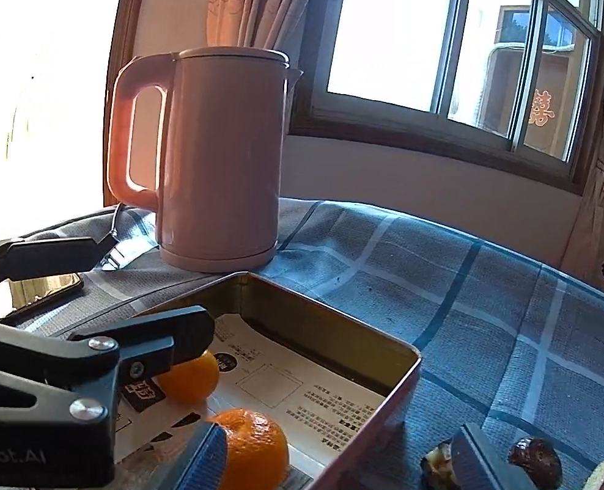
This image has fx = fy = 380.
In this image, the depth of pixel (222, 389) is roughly twenty-two centimetres.
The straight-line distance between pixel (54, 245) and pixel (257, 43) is ninety-one centimetres.
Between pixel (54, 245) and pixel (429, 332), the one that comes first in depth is pixel (54, 245).
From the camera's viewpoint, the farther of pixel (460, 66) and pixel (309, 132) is pixel (460, 66).
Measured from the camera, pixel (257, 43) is eighty-nine centimetres away.
